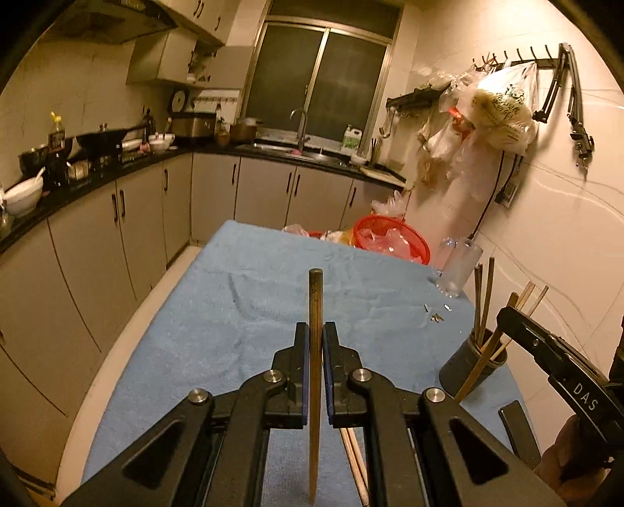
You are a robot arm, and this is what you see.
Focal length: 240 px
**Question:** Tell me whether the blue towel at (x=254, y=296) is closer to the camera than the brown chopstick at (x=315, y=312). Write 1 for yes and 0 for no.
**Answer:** 0

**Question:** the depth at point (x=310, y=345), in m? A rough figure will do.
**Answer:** 0.11 m

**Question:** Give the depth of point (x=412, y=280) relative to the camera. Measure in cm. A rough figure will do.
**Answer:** 59 cm

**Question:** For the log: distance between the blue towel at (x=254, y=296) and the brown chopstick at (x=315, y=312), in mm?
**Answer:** 303 mm

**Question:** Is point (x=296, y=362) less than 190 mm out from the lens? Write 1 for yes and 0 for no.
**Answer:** 1

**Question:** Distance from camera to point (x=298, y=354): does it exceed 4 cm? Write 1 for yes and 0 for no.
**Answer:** 1

